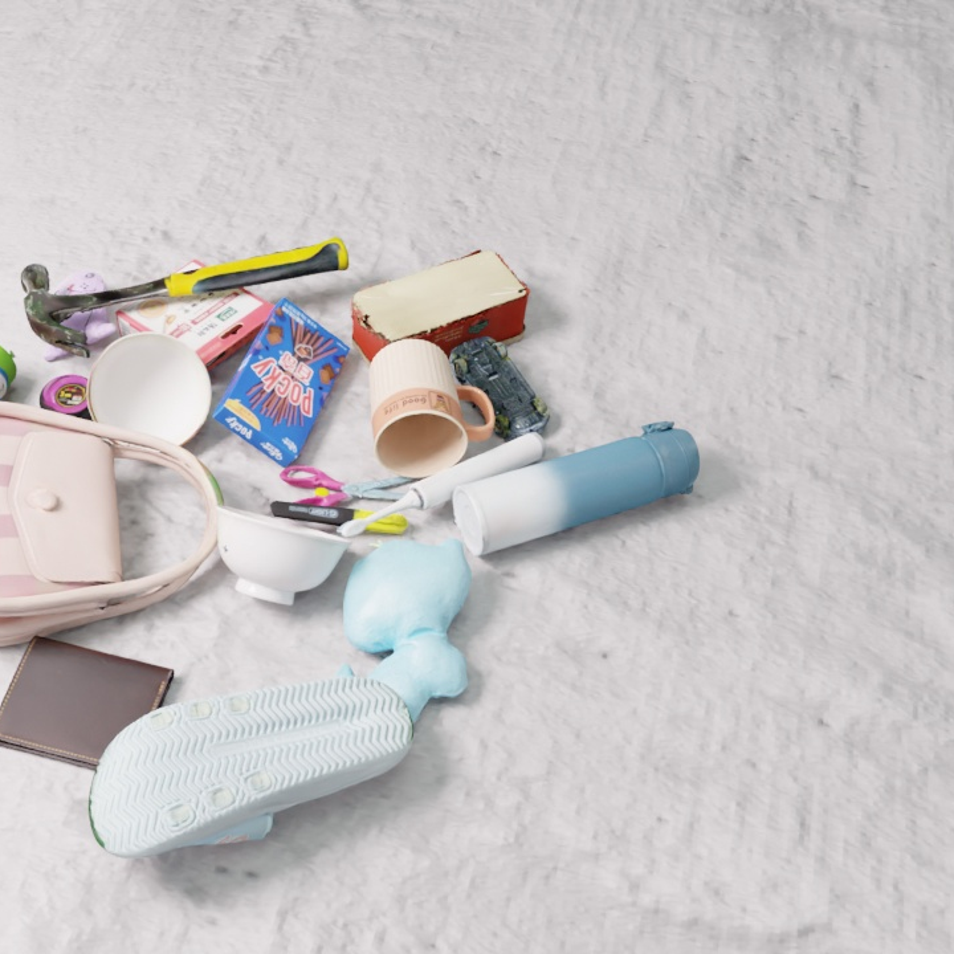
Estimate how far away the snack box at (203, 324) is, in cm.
122.4
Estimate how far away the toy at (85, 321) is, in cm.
124.5
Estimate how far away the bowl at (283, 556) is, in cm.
101.2
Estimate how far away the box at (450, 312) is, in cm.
121.1
